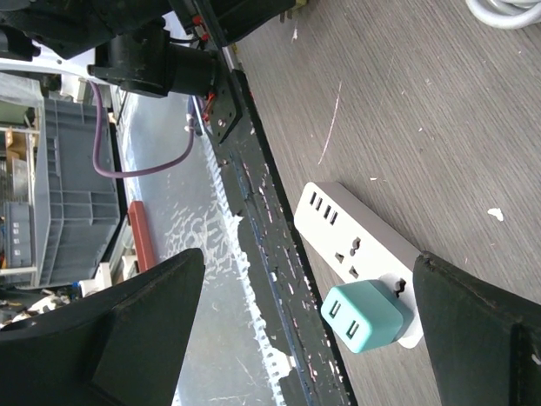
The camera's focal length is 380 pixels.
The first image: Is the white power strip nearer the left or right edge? Right
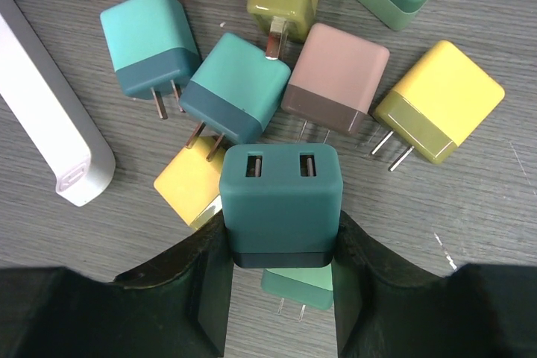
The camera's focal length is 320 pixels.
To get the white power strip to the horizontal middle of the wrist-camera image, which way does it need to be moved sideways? Right
